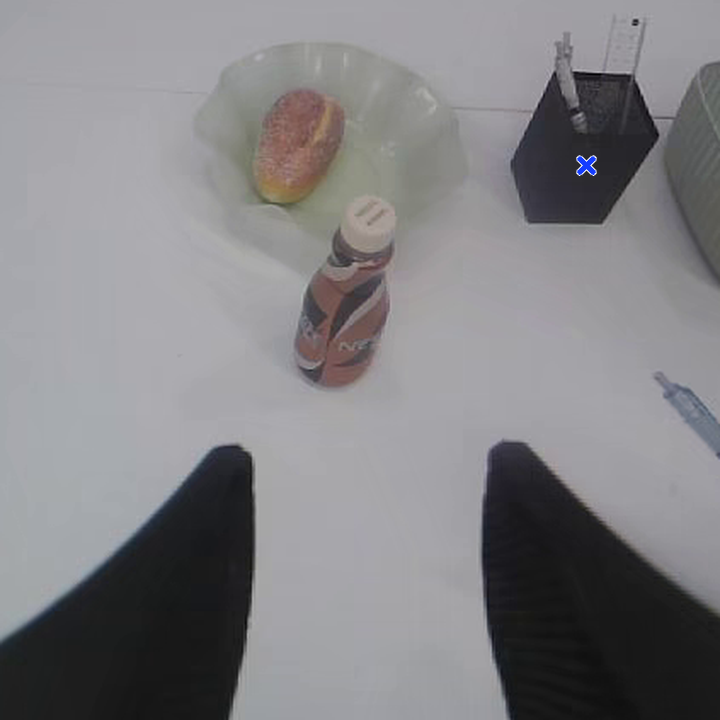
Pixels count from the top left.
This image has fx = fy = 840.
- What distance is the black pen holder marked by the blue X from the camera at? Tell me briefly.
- 26.2 inches from the camera.
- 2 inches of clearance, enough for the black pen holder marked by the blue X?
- No.
